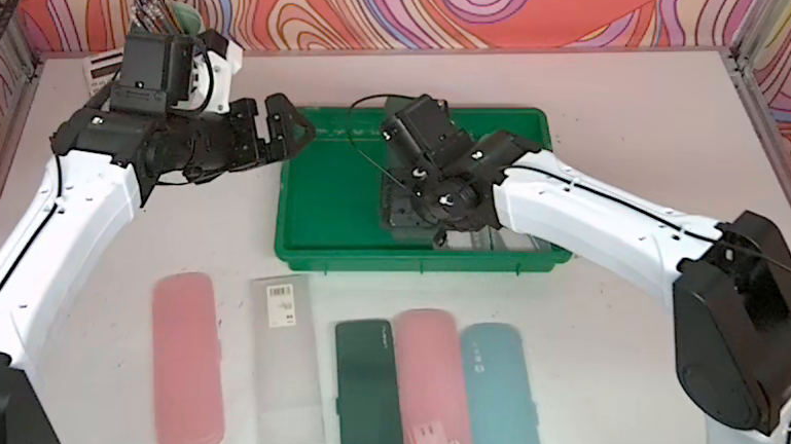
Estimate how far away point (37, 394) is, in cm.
44.4
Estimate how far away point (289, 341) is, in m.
0.909
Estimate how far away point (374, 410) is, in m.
0.851
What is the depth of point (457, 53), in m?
1.270
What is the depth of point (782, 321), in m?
0.529
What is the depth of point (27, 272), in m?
0.489
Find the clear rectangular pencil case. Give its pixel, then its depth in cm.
(285, 335), 91.4 cm
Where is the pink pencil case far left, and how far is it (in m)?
(186, 360), 0.903 m
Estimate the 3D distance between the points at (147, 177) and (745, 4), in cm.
102.4
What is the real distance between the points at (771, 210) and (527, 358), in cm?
43.7
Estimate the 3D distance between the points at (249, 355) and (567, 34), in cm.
72.4
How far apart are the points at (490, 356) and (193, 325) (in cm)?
36.6
